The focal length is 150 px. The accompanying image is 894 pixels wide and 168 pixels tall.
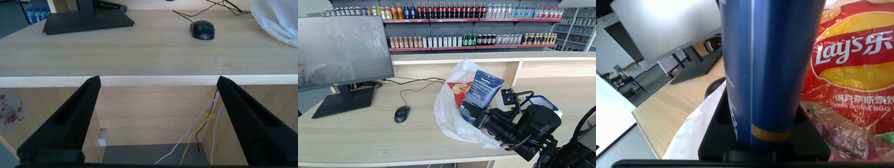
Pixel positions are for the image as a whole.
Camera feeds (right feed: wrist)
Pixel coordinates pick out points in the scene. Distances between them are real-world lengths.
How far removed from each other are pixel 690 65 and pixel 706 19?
295mm

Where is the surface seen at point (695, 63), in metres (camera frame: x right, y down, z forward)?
(-0.218, -0.089, 0.662)

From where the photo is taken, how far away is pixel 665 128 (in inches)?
14.77

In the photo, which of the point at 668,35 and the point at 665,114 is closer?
the point at 665,114

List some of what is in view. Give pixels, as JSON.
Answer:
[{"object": "red chips bag", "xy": [857, 79]}, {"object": "blue pouch", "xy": [768, 70]}]

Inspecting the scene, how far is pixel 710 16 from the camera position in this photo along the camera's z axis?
447 mm

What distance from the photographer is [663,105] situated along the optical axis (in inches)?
19.67

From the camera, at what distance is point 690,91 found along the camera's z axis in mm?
500

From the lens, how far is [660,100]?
0.54 metres

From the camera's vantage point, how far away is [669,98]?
1.721 feet

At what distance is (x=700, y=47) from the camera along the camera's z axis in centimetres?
73.2

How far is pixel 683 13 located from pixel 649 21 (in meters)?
0.20

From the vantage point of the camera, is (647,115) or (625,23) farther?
(625,23)

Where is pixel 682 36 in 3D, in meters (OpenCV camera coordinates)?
(-0.225, -0.170, 0.542)

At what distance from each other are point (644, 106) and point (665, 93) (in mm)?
84

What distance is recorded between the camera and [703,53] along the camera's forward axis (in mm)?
749

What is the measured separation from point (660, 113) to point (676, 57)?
0.68 metres
